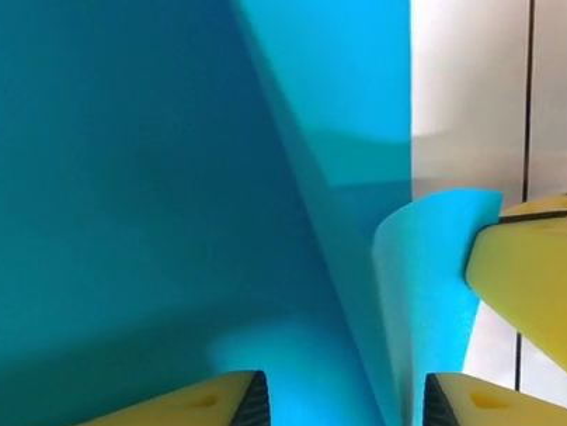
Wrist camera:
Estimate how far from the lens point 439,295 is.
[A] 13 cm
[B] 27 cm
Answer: [A]
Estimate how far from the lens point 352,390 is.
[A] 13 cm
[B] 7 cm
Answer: [A]
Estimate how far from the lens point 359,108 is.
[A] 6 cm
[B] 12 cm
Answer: [B]
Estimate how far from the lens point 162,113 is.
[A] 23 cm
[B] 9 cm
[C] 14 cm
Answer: [B]
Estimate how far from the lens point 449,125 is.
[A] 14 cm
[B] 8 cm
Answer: [A]
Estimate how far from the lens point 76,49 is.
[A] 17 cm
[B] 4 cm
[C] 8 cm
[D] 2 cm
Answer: [C]
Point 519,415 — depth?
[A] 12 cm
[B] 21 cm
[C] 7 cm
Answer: [C]
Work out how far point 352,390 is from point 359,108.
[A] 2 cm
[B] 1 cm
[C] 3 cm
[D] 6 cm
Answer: [D]
